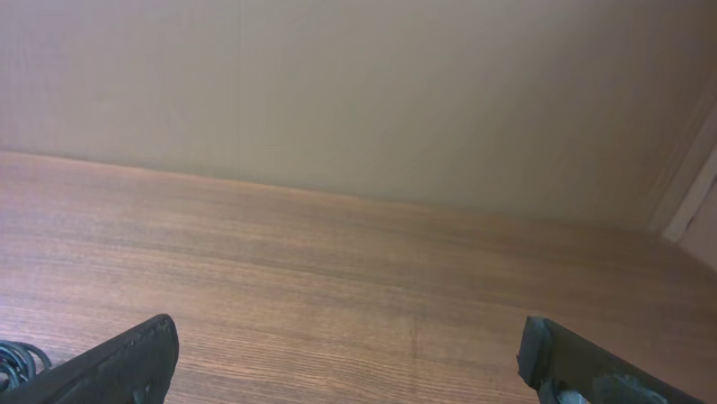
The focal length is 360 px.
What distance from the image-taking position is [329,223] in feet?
1.770

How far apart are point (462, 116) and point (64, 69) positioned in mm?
652

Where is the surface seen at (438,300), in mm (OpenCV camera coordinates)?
(94, 112, 409)

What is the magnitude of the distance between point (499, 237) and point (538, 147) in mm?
172

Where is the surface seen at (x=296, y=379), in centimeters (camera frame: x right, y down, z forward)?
(-4.8, 14.6, 29.6)

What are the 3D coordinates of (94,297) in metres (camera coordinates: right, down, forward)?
(-0.252, 0.094, 0.349)

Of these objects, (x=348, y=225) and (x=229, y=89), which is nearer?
(x=348, y=225)

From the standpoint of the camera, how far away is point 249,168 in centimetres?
64.4

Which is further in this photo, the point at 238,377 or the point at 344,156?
the point at 344,156

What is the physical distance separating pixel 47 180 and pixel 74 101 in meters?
0.144

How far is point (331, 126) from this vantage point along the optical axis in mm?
606

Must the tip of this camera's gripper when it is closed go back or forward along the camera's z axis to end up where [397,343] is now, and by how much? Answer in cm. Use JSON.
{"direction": "forward", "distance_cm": 25.0}

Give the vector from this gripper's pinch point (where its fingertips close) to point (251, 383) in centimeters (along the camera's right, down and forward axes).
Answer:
(-8.2, 11.0, 19.4)

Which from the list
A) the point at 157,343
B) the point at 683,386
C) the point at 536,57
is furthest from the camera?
the point at 536,57

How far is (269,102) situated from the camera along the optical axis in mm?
595

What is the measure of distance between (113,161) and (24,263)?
1.026 feet

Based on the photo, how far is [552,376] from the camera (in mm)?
83

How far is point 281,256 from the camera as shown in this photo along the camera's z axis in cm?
45.0

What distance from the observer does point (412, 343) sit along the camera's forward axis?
34.5 centimetres

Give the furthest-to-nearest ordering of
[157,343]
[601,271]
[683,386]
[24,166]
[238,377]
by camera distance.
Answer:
[24,166]
[601,271]
[683,386]
[238,377]
[157,343]

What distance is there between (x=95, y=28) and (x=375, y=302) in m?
0.592

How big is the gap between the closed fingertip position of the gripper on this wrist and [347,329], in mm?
274

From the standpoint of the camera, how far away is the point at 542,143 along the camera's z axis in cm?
60.2

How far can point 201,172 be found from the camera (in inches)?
25.58

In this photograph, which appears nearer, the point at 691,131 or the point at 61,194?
the point at 61,194

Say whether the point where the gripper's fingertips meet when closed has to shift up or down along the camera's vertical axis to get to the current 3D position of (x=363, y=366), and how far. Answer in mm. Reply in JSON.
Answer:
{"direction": "down", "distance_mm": 109}

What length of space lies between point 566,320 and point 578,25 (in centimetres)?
42.1
